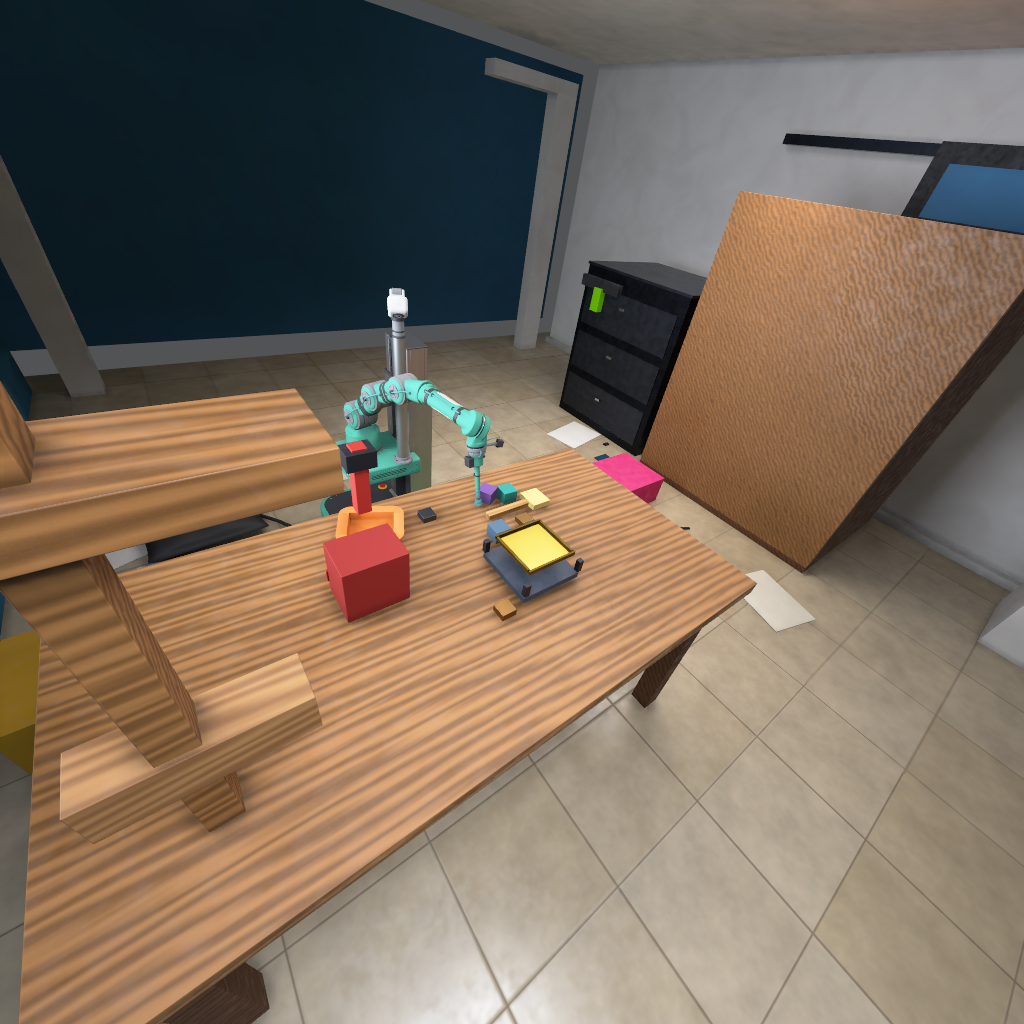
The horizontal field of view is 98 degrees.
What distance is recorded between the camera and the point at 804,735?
195.9 cm

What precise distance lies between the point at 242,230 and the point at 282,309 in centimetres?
74.3

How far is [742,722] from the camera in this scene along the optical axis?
1.968m

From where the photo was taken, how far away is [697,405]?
3087mm

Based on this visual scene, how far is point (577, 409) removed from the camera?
162.16 inches

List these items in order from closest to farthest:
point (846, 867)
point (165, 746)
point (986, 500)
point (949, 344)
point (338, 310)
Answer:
1. point (165, 746)
2. point (846, 867)
3. point (949, 344)
4. point (986, 500)
5. point (338, 310)

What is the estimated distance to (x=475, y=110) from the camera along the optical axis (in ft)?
15.398

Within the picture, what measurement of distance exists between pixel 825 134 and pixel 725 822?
4.367 meters

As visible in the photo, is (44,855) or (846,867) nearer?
(44,855)

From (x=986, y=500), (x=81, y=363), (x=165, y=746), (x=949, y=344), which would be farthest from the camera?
(x=81, y=363)

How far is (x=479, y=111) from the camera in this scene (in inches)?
185.84

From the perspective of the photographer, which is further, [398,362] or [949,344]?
[949,344]

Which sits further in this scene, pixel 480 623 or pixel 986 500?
pixel 986 500

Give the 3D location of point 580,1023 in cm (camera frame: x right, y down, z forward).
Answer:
(18.7, 139.6, 120.5)

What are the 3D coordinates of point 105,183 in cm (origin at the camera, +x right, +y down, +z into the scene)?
(-321.4, -259.7, 349.0)

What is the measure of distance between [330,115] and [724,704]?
5602mm

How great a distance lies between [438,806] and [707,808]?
1.302 metres

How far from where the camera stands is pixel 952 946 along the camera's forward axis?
56.94 inches

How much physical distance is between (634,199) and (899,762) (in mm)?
4931

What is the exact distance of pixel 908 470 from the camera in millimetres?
3064

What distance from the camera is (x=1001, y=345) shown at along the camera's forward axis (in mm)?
2313

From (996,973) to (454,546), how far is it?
7.234 feet

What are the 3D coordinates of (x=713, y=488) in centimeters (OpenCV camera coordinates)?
(144.6, -16.9, 316.7)
